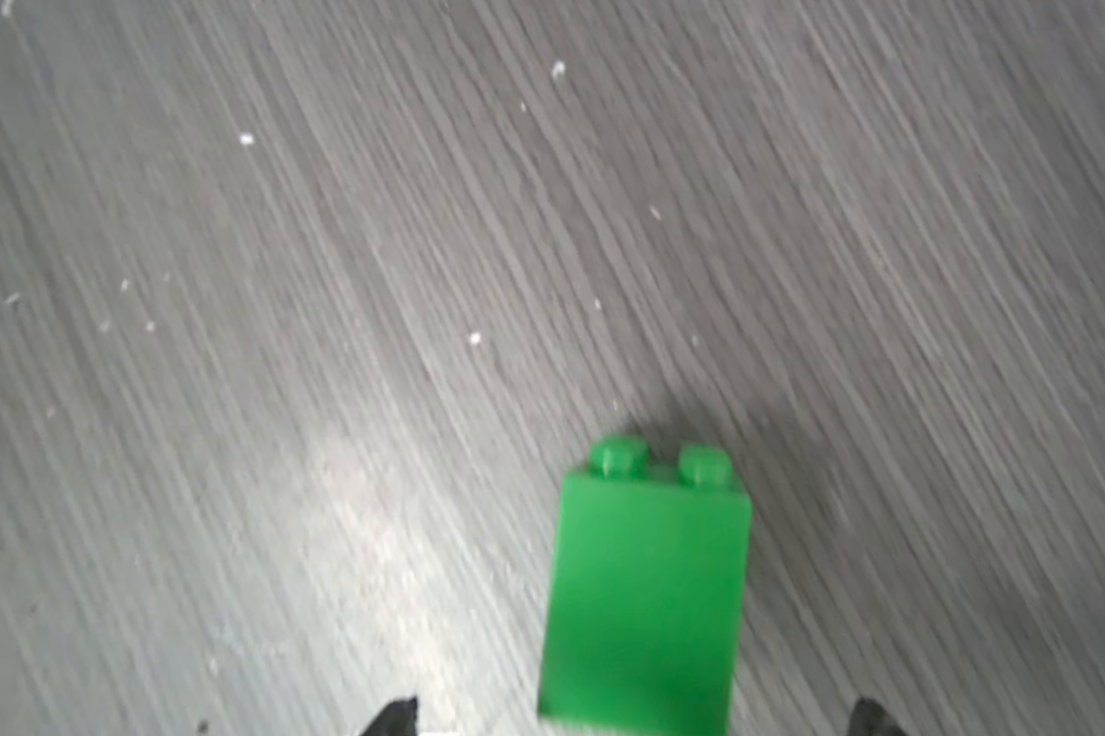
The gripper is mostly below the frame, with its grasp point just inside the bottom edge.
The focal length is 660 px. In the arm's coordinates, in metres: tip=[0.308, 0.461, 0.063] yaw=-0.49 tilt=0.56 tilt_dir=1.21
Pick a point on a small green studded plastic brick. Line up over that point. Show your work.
Small green studded plastic brick: at (653, 523)
Spot straight below the gripper: (653, 706)
Offset right in the picture ≈ 0.001 m
Offset up in the picture ≈ 0.026 m
Picture right, in the arm's axes = (cos(yaw), sin(yaw)) = (cos(-0.49), sin(-0.49)) = (0.882, -0.471)
Picture up, in the arm's axes = (-sin(yaw), cos(yaw)) = (0.471, 0.882)
Move = offset right × picture right + offset up × picture up = 0.001 × (0.882, -0.471) + 0.026 × (0.471, 0.882) = (0.013, 0.022) m
Target = tip + move = (0.308, 0.461) + (0.013, 0.022) = (0.321, 0.483) m
Length of the move = √(0.013² + 0.022²) = 0.026 m
Lined up already (within 0.02 m)? 0.026 ≥ 0.02, so no
